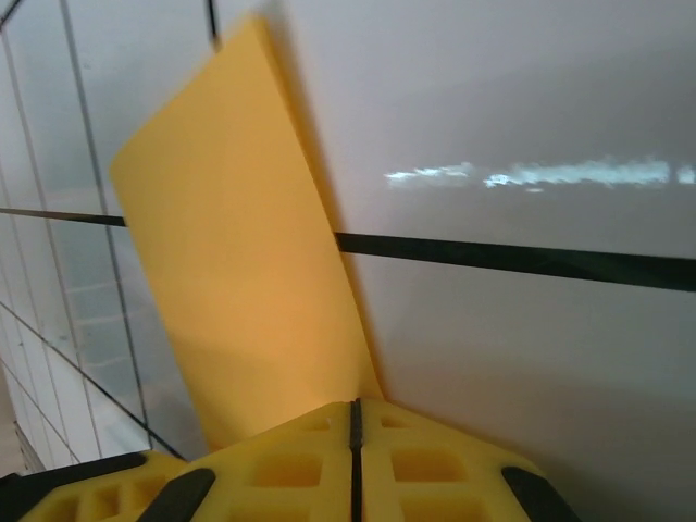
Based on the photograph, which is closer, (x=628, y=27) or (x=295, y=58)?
(x=628, y=27)

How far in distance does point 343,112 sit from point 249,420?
0.096 metres

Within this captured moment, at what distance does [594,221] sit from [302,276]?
0.060 m

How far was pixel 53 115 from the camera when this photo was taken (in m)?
0.199

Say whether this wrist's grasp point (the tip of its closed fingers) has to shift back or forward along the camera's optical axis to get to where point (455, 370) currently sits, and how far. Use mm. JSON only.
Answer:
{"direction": "back", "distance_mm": 17}

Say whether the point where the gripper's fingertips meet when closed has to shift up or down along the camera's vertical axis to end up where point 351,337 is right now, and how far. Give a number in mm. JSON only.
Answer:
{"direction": "up", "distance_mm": 19}

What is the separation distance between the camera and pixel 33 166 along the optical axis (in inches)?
9.64

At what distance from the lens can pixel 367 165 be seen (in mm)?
80

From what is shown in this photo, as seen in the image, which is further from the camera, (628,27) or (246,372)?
(246,372)

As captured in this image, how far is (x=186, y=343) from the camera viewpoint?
0.488ft

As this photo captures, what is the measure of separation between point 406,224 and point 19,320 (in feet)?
1.485

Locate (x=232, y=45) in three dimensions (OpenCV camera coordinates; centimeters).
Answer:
(-2.6, -4.9, 9.6)

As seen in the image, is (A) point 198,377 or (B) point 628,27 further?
(A) point 198,377

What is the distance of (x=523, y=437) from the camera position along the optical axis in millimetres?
70

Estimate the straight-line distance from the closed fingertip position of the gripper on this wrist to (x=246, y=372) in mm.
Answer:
45

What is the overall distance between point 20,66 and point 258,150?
20.6cm

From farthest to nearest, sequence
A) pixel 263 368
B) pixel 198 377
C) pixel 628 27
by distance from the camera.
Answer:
pixel 198 377 > pixel 263 368 > pixel 628 27

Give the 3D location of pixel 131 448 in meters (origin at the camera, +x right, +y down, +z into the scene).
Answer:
(-0.118, 0.100, 0.232)

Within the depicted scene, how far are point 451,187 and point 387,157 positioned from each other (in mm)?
14

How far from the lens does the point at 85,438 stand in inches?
12.14

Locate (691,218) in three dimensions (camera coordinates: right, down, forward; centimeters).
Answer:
(4.0, -0.6, 4.9)

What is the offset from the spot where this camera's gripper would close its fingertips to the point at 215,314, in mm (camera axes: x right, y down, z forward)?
(-42, -20, 37)

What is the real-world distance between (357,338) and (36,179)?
24.8cm

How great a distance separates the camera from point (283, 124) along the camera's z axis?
0.297 ft

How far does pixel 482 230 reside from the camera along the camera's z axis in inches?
2.64

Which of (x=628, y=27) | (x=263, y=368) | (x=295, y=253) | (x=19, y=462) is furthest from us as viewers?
(x=19, y=462)

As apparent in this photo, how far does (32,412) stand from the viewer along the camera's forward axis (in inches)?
18.73
